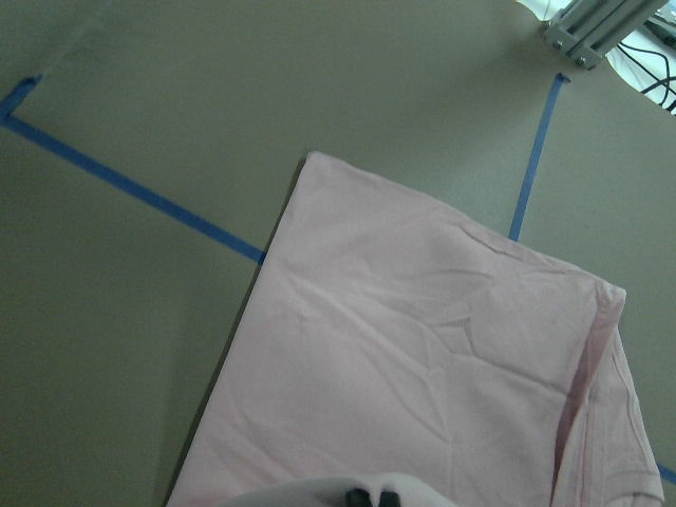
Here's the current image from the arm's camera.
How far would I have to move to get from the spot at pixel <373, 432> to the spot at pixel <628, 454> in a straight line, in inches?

9.1

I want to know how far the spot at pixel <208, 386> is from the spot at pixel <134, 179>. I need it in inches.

6.3

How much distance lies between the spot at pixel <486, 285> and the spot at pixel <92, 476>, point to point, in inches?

12.7

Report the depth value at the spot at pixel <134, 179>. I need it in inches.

14.2

